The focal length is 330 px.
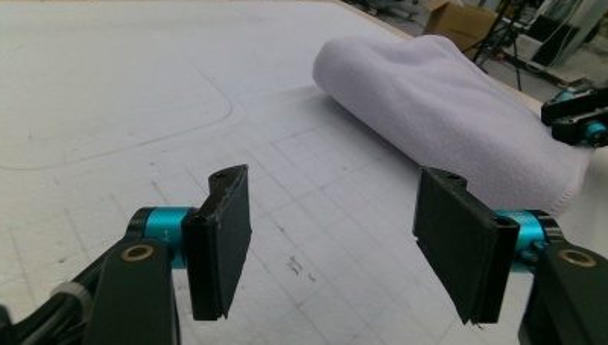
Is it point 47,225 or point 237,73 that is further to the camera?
point 237,73

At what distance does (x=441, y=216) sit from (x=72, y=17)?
1.141 feet

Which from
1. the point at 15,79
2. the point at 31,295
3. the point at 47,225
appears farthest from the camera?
the point at 15,79

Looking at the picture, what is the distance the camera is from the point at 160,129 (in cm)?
20.3

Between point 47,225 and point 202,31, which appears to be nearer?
point 47,225

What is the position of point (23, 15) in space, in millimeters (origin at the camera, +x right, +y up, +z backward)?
(-233, 130, -271)

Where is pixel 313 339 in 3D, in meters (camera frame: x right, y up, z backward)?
(0.004, -0.066, -0.130)

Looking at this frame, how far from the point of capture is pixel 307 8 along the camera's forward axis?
0.480m

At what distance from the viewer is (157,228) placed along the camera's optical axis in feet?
0.254

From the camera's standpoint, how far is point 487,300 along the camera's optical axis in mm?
72

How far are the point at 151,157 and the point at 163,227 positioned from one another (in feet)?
0.396

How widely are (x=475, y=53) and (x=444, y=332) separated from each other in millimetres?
2844

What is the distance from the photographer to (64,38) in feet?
0.846

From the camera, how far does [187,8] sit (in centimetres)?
36.8

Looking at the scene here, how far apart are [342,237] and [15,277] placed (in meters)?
0.138

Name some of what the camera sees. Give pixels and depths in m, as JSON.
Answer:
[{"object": "towel", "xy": [450, 122], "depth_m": 0.209}]

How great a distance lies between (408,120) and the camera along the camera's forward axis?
0.720ft

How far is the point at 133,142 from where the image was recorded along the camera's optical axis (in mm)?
189
